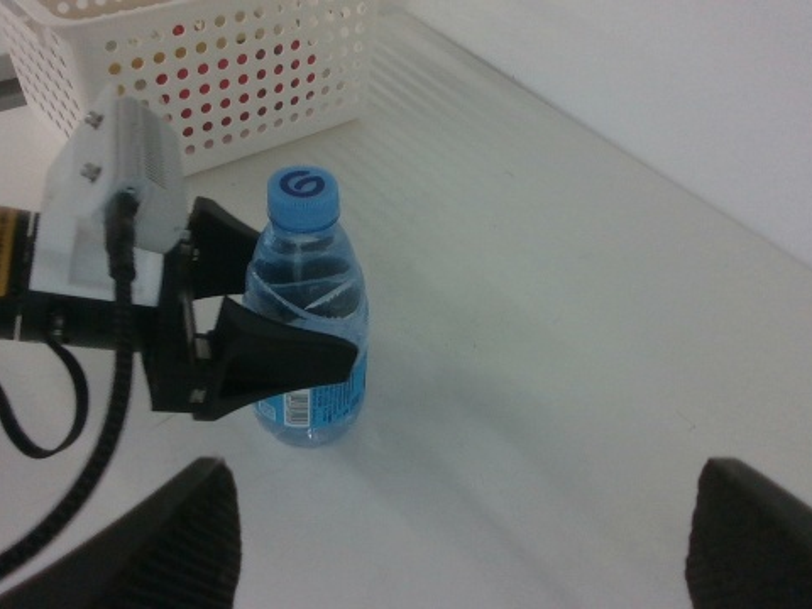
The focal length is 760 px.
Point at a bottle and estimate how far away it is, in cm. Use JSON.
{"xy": [312, 322], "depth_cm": 35.5}
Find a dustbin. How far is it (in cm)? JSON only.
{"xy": [210, 68], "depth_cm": 55.2}
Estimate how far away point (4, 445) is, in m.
0.419
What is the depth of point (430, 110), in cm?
72.8
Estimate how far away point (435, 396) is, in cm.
47.9
